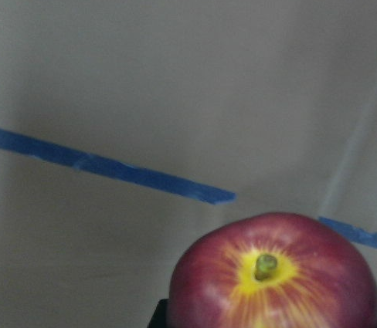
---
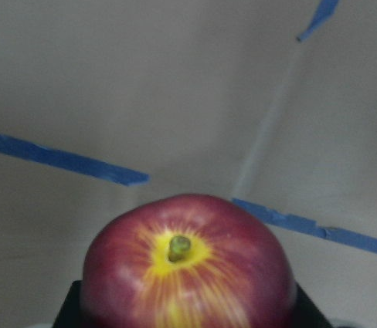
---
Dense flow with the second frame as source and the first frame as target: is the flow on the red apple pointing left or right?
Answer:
right
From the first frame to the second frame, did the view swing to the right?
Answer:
yes
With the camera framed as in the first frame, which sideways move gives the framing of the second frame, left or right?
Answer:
right
